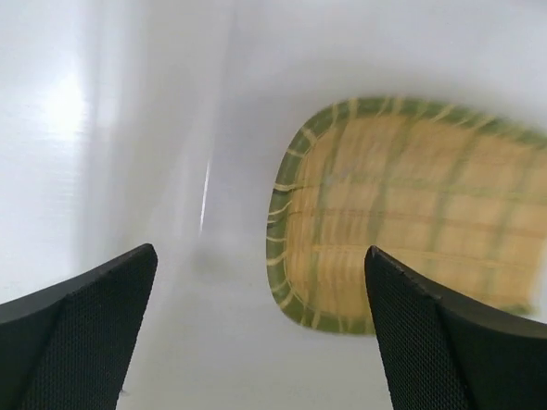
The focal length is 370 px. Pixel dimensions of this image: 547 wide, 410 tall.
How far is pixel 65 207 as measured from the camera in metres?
0.273

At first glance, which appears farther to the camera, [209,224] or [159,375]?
[159,375]

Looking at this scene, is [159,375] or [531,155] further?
[159,375]

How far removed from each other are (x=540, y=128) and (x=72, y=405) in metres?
0.338

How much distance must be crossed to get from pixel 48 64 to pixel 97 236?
0.413 feet

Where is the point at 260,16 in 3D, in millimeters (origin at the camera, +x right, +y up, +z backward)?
(-8, 127, -244)

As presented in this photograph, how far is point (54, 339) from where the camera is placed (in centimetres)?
8.0

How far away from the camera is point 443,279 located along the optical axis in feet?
0.936

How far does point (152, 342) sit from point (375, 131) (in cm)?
25.0

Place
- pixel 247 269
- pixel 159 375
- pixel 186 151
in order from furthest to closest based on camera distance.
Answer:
1. pixel 159 375
2. pixel 247 269
3. pixel 186 151

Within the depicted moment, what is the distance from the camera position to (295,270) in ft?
0.910

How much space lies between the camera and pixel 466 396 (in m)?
0.069

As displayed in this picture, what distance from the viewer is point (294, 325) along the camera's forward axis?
31.6 cm

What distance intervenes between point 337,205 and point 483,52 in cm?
15.3

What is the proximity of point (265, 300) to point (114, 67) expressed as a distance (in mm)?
211

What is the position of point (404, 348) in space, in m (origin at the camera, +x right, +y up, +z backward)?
(0.037, -0.040, -0.101)

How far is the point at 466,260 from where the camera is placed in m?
0.282

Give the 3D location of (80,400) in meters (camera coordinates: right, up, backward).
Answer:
(-0.049, -0.050, -0.091)

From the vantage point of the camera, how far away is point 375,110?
0.233 meters

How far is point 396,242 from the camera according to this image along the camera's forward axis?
0.912ft

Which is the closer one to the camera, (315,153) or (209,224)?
(315,153)

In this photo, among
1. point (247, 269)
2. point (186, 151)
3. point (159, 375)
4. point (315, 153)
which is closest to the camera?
point (315, 153)

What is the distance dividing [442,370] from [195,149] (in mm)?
224
